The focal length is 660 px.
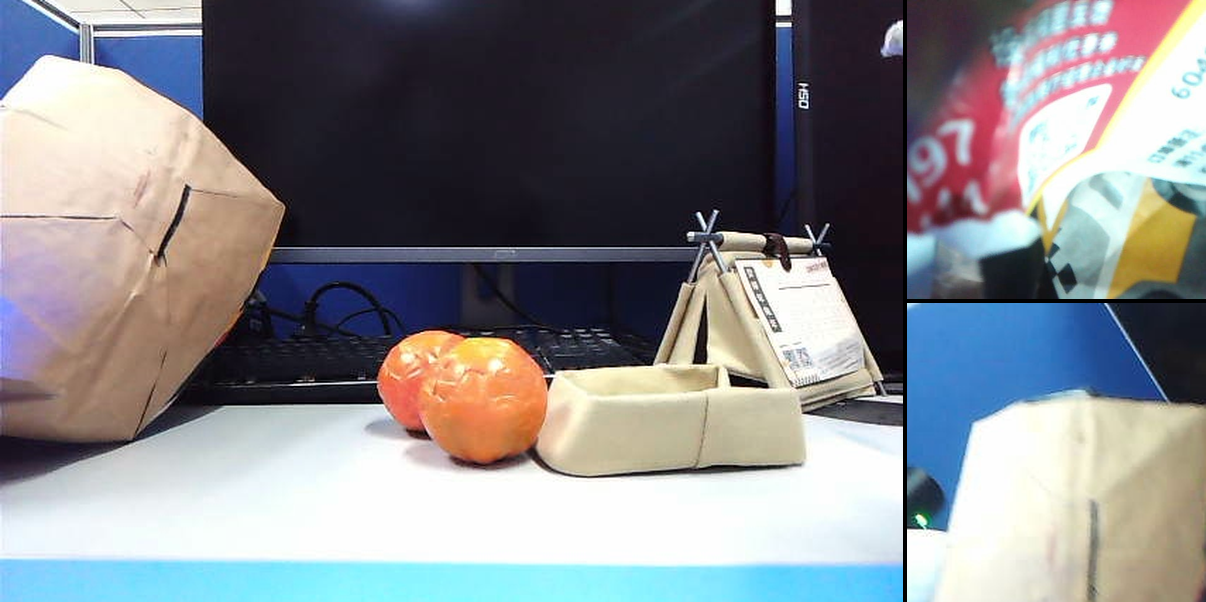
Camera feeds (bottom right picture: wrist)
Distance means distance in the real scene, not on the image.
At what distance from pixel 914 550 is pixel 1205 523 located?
0.893ft

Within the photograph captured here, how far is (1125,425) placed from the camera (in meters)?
0.531

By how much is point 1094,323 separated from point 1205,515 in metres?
0.440

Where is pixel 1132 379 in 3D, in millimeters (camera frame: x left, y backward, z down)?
(-107, -940, -103)

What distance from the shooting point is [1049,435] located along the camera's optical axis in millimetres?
514

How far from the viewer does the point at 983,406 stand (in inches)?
33.09

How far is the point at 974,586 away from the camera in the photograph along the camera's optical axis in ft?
1.649

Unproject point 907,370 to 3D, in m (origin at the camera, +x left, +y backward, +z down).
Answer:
(0.165, -0.812, -0.091)

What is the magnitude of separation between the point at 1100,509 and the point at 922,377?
0.388 metres

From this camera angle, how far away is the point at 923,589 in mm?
642

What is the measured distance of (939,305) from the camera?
0.845 m

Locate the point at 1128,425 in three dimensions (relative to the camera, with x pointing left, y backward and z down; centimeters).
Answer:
(-5.7, -53.3, -2.2)

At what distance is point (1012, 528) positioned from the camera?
0.499 metres

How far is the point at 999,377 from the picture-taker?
2.812 ft

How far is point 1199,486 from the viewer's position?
1.834ft
